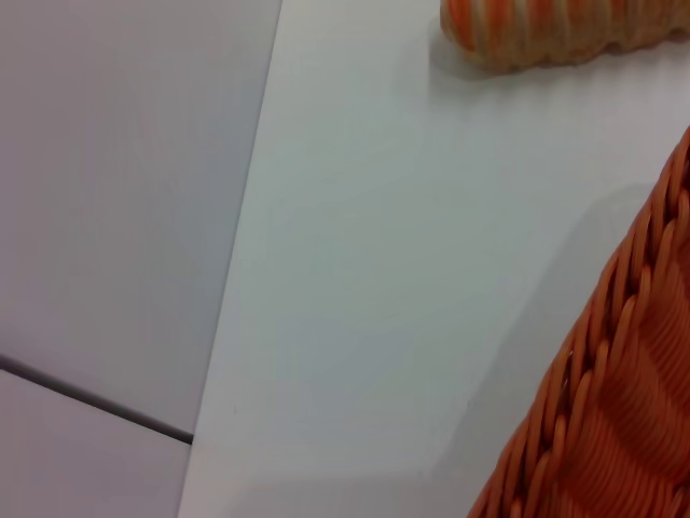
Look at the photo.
Operator: Give me the depth of the bread @ (x=560, y=28). (in millimeters) A rough figure will do.
Robot: 297 millimetres.
Operator: What's the depth of pixel (x=514, y=194) in this frame (millimeters)? A rough figure will do.
Robot: 307 millimetres.
Operator: Find which of pixel (x=546, y=19) and pixel (x=291, y=161) lies farther from the camera.
Robot: Pixel (x=291, y=161).
Operator: In the actual world, pixel (x=546, y=19) is how far from the bread @ (x=560, y=28) (millimeters)? A rough figure will do.
Robot: 7 millimetres.
Operator: Guess how far pixel (x=248, y=235) is from the lens. (in millimeters) A rough figure will do.
Robot: 347 millimetres.
Operator: In three-dimensional space, how far apart are pixel (x=566, y=198) and pixel (x=248, y=235) (millimeters)? A rough figure will do.
Robot: 159 millimetres.
Operator: Give me the depth of pixel (x=615, y=38). (in millimeters) A rough figure will do.
Robot: 301 millimetres.
Operator: Give me the depth of pixel (x=566, y=198). (in millimeters) A rough figure will do.
Robot: 298 millimetres.
